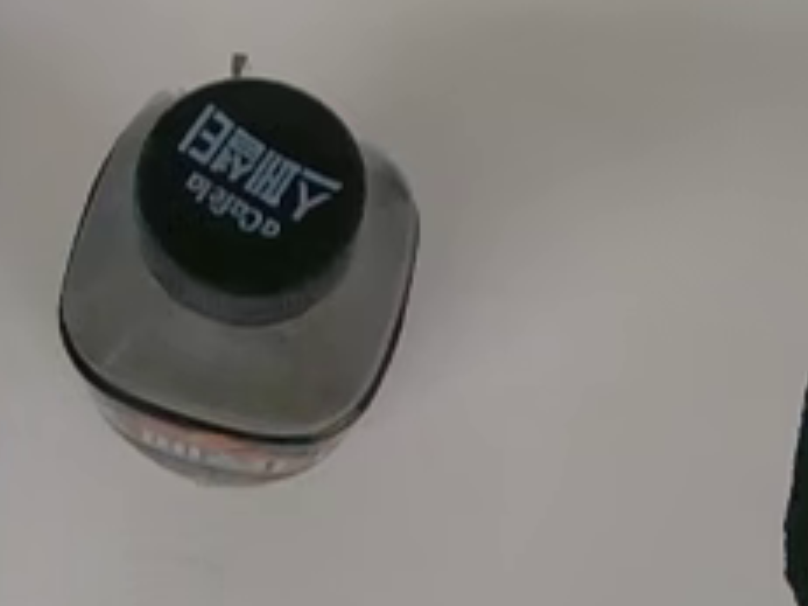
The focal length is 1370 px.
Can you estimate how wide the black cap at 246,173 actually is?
1.4 inches.

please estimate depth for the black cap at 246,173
8.7 inches.

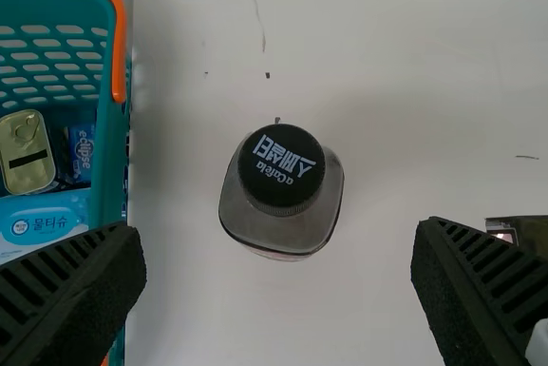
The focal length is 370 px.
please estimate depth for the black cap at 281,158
6.2 inches.

